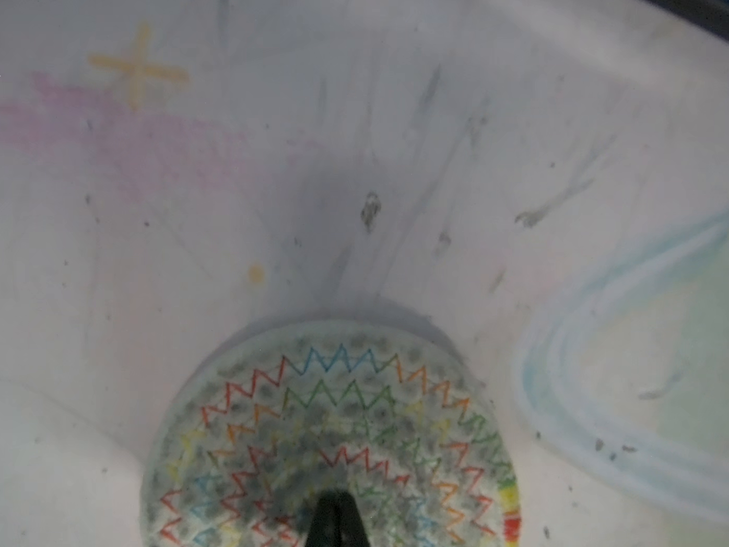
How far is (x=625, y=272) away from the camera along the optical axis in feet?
0.344

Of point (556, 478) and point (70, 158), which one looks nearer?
point (70, 158)

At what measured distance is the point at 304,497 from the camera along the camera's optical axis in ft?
0.289

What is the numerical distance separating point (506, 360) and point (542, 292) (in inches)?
0.79

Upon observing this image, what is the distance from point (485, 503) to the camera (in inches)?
3.91

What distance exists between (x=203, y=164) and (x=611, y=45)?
10.7cm

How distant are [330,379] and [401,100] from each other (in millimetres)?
69

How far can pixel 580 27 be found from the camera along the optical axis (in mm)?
98

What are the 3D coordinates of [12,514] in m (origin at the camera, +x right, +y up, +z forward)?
(-0.102, -0.065, 0.088)

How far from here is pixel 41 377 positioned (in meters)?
0.087

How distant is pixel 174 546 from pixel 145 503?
0.014 meters

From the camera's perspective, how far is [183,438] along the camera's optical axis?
0.286 ft

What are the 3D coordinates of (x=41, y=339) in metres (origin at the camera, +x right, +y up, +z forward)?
(-0.087, -0.016, 0.087)

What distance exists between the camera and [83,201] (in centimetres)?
8.6

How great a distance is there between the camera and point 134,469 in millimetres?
92

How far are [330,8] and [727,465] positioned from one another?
0.547 feet

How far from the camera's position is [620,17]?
0.098 metres

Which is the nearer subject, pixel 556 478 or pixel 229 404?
pixel 229 404

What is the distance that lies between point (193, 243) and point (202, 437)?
0.157 ft

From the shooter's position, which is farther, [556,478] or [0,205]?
[556,478]

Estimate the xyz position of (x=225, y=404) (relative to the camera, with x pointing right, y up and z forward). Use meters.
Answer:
(-0.036, -0.032, 0.087)
